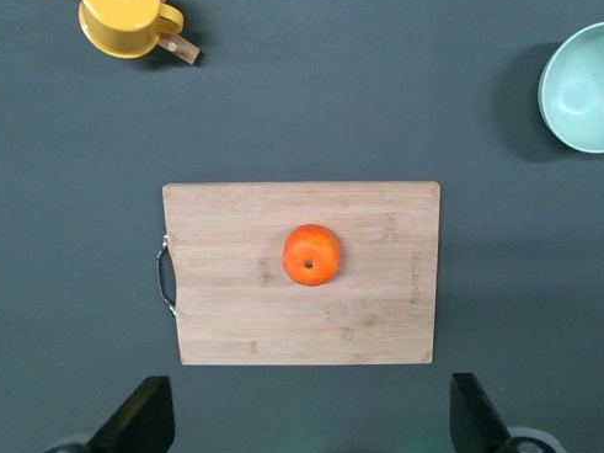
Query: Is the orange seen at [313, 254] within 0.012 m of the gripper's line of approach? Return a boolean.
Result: False
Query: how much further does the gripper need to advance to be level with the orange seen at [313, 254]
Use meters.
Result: 0.365
